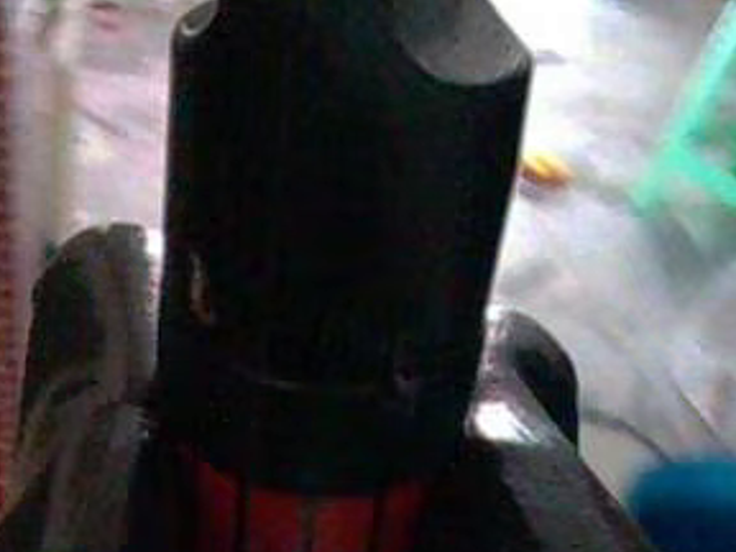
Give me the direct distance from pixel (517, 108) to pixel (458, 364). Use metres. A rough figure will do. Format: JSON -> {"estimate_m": 0.02}
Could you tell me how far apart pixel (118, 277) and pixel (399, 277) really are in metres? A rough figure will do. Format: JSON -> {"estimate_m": 0.04}
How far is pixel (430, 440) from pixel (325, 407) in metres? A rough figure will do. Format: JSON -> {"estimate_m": 0.01}
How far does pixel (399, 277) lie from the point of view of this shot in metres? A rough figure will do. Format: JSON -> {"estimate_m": 0.07}
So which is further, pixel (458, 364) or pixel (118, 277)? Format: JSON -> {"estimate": "pixel (118, 277)"}
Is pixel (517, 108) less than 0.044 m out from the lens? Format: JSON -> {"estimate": false}
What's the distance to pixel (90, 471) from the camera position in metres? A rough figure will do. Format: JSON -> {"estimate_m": 0.07}
